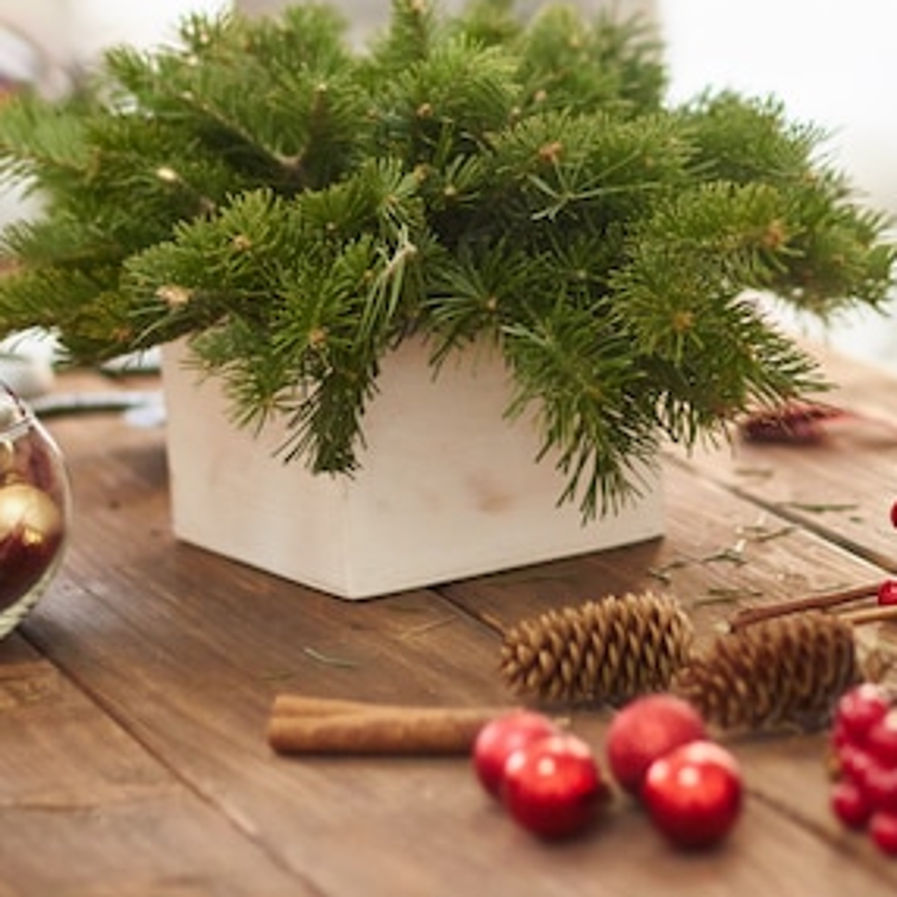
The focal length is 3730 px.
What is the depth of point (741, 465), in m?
1.45
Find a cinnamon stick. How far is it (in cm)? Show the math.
Pixel: (371, 729)
Edges: (268, 726), (500, 713)
Size in pixels = √((500 - 268)² + (726 - 713)²) = 232 px
Physical size ≈ 7.1 cm
Depth = focal length · physical size / size in pixels = 3730 · 7.1 / 232 = 114.2 cm
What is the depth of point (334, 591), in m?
1.29
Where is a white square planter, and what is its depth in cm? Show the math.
Pixel: (393, 497)
Edges: (167, 465), (663, 509)
Size in pixels = √((663 - 167)² + (509 - 465)²) = 498 px
Physical size ≈ 17.5 cm
Depth = focal length · physical size / size in pixels = 3730 · 17.5 / 498 = 131.1 cm
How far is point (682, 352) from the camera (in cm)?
123.9
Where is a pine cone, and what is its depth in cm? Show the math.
Pixel: (597, 650)
Edges: (503, 666), (691, 631)
Size in pixels = √((691 - 503)² + (666 - 631)²) = 191 px
Physical size ≈ 6.0 cm
Depth = focal length · physical size / size in pixels = 3730 · 6.0 / 191 = 117.2 cm
